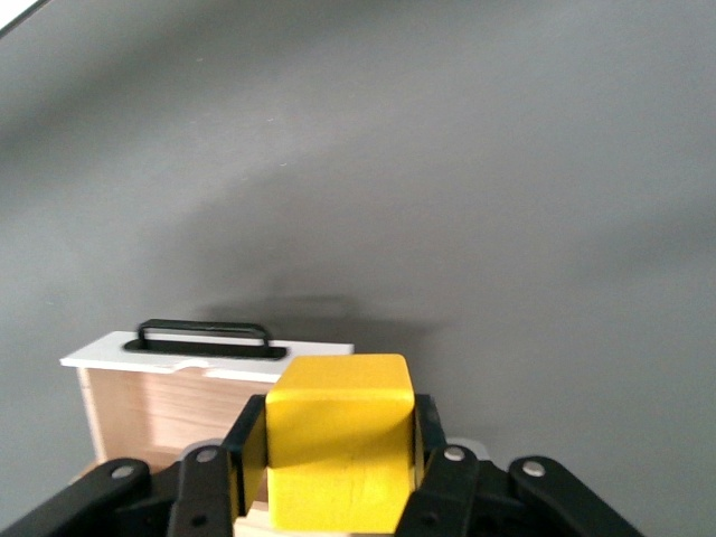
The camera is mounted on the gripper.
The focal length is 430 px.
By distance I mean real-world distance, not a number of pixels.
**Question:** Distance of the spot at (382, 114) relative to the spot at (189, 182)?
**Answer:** 273 mm

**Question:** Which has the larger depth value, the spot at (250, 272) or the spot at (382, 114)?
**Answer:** the spot at (250, 272)

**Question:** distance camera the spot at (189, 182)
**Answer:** 579 mm

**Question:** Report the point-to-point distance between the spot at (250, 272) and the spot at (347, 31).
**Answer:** 328 mm

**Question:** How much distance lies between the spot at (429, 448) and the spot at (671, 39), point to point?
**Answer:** 512 mm

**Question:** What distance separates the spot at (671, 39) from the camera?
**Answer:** 432 mm

